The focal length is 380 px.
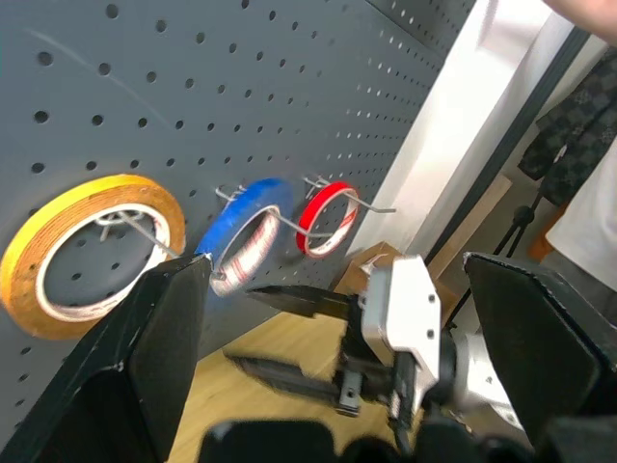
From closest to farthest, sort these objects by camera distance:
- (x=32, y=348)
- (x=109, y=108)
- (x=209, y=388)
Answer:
(x=109, y=108)
(x=32, y=348)
(x=209, y=388)

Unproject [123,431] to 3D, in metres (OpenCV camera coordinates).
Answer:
(-0.031, 0.034, 0.063)

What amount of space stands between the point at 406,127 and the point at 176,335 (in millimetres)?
470

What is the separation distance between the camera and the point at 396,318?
0.190 meters

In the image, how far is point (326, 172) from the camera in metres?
0.395

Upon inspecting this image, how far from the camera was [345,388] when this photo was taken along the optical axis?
224mm

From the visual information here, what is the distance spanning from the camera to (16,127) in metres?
0.160

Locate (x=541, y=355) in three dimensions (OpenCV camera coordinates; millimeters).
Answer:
(46, 24, 74)

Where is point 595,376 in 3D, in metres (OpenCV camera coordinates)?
(0.047, 0.024, 0.062)

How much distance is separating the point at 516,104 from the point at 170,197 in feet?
3.422

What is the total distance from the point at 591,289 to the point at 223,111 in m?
0.887

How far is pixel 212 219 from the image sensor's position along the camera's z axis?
11.50 inches

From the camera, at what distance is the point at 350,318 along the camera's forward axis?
9.54 inches

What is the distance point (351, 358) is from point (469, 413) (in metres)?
0.088

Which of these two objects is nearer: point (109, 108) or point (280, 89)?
point (109, 108)

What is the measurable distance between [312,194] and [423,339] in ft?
0.754

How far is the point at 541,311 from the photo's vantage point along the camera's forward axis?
0.075m

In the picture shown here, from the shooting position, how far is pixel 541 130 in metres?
1.047

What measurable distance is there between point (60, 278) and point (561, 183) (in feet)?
3.801

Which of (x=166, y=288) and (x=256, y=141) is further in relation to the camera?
(x=256, y=141)

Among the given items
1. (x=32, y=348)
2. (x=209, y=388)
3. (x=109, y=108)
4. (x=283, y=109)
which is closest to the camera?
(x=109, y=108)

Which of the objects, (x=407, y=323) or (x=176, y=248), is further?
(x=176, y=248)

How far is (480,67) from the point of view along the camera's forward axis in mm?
843
